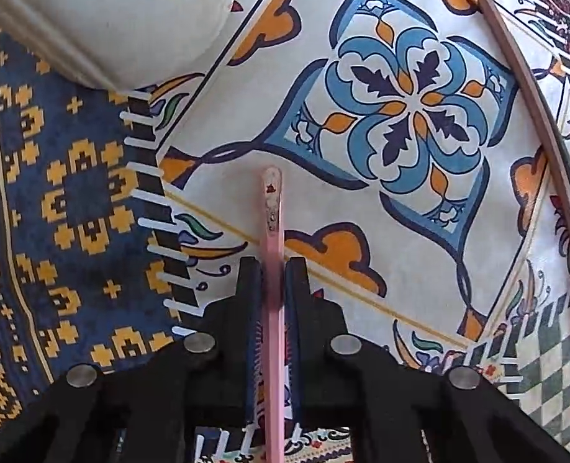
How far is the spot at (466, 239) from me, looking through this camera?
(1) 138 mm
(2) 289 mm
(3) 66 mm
(1) 138 mm
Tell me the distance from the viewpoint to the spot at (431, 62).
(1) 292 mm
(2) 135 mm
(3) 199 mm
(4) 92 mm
(2) 135 mm
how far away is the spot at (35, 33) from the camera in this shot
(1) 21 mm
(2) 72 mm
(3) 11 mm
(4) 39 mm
(2) 72 mm
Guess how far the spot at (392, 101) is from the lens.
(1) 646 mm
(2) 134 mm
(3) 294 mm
(2) 134 mm
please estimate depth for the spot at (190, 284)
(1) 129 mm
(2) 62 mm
(1) 129 mm
